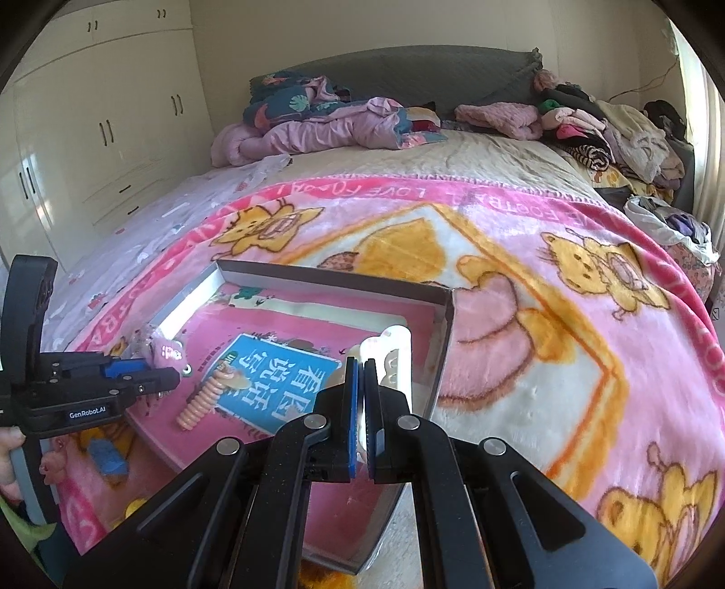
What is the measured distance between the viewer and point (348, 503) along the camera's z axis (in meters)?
0.144

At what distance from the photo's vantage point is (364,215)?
0.460 metres

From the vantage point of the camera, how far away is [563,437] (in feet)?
0.473

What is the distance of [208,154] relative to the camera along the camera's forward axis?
2.257 metres

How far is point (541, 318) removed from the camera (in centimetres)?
23.9

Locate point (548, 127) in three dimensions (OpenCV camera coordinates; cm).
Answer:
(99.6, -90.3, 100.6)

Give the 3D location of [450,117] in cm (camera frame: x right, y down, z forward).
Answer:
(57.7, -114.8, 143.3)

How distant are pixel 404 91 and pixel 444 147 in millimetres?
919

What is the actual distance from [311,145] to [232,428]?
1256 mm

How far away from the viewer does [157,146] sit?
1.669 meters

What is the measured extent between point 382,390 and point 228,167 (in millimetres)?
1623

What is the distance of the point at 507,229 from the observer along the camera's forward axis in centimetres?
38.3

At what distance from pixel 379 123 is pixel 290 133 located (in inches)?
18.29

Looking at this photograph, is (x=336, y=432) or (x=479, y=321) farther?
(x=479, y=321)

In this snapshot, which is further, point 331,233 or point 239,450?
point 331,233

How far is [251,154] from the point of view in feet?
4.047

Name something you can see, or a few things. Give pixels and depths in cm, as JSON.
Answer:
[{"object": "shallow grey box", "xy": [335, 277], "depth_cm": 28.2}, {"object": "wide bed", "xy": [476, 154], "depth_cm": 83.3}, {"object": "pink cartoon-bear blanket", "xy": [567, 345], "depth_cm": 20.6}]

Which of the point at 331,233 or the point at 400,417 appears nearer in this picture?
the point at 400,417
